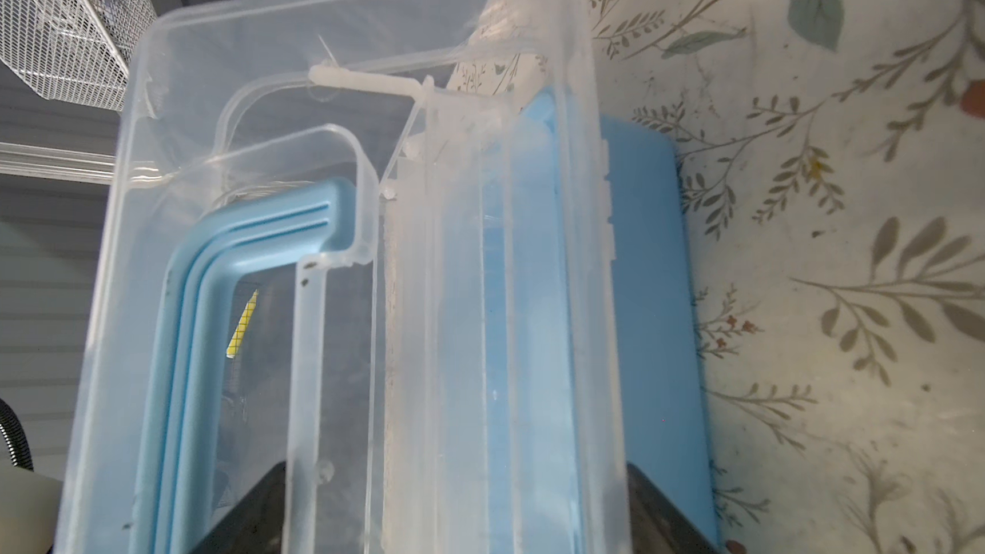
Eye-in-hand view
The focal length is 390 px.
[request] Find the gripper displacement, left-right and up-down in the camera view, that aligns it with the blue handle @ column 213, row 264.
(A) 67 millimetres to the left, 40 millimetres down
(B) 67 millimetres to the left, 40 millimetres up
(C) 67 millimetres to the right, 40 millimetres down
(D) 67 millimetres to the right, 40 millimetres up
[reply] B
[request] How much approach distance remains between the fingertips and the blue handle @ column 213, row 264?
(A) 71 millimetres
(B) 36 millimetres
(C) 50 millimetres
(D) 100 millimetres
[reply] B
